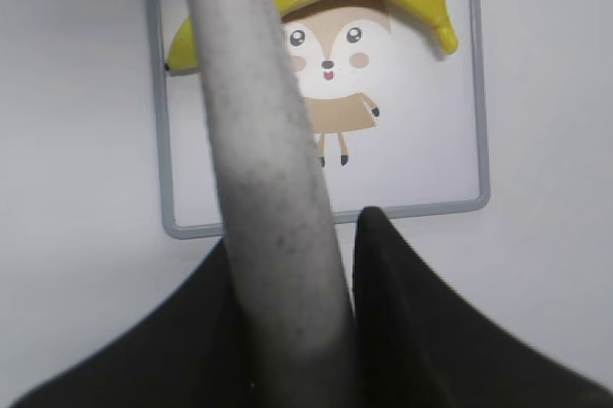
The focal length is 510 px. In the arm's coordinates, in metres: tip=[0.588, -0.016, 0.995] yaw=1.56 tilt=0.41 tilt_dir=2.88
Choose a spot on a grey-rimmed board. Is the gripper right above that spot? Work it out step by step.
Grey-rimmed board: at (373, 155)
Going straight down, the gripper lands at: (310, 250)
Error right in the image ≈ 0.070 m
Error up in the image ≈ 0.012 m
Image right, in the arm's axes = (cos(yaw), sin(yaw)) = (cos(1.56), sin(1.56)) = (0.011, 1.000)
Image up, in the arm's axes = (-sin(yaw), cos(yaw)) = (-1.000, 0.011)
Move = error right × image right + error up × image up = 0.070 × (0.011, 1.000) + 0.012 × (-1.000, 0.011) = (-0.011, 0.070) m
New position = tip + move = (0.588, -0.016) + (-0.011, 0.070) = (0.577, 0.054) m
Distance to move = √((-0.011)² + 0.070²) = 0.071 m
Lined up (within 0.02 m)? 0.071 ≥ 0.02, so no
